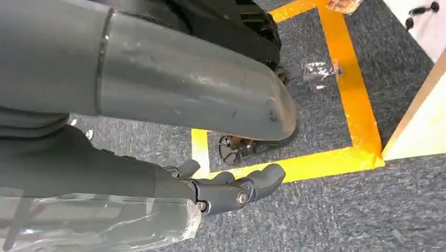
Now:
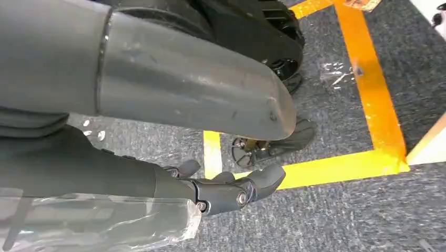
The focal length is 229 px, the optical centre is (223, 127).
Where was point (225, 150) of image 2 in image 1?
[212, 148]
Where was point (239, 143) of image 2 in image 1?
[225, 140]
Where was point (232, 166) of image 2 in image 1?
[219, 164]
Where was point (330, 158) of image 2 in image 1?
[312, 154]
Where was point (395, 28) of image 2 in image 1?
[373, 30]
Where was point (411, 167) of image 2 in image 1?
[386, 162]
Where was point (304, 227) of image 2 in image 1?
[288, 221]
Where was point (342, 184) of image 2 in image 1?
[323, 179]
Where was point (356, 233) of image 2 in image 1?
[336, 226]
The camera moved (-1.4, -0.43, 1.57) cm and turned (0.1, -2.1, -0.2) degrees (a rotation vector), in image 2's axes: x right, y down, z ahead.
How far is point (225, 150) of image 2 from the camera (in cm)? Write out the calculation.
Match in image 1: (212, 148)
Lens distortion: small
Without the rotation = (212, 148) rotated by (-0.1, 2.1, 0.2) degrees = (220, 148)
Shift in x = 220 - 225 = -5 px, too small to triangulate
Depth ~ 73.0 cm
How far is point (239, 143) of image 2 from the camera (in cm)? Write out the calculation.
Match in image 1: (225, 140)
Lens distortion: small
Without the rotation = (225, 140) rotated by (-0.1, 2.1, 0.2) degrees = (233, 140)
Shift in x = 233 - 239 = -6 px, too small to triangulate
Depth ~ 66.3 cm
